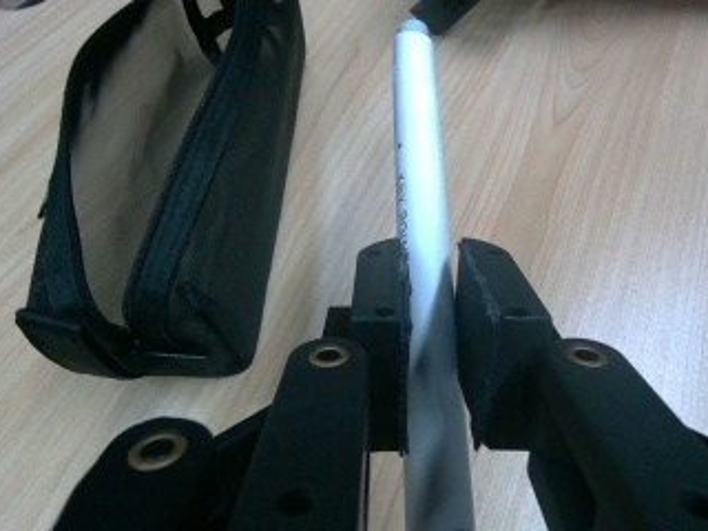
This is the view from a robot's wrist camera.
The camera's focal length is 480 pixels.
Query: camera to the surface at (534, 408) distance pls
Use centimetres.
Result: 7.7cm.
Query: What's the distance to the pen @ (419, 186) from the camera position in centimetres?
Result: 10.6cm.
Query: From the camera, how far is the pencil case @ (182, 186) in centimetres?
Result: 15.9cm.
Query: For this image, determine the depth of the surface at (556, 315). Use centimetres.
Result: 19.7cm.
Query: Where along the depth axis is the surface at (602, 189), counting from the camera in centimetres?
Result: 22.6cm.
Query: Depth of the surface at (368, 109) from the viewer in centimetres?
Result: 26.9cm.
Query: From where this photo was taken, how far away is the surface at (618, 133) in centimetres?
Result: 24.2cm.
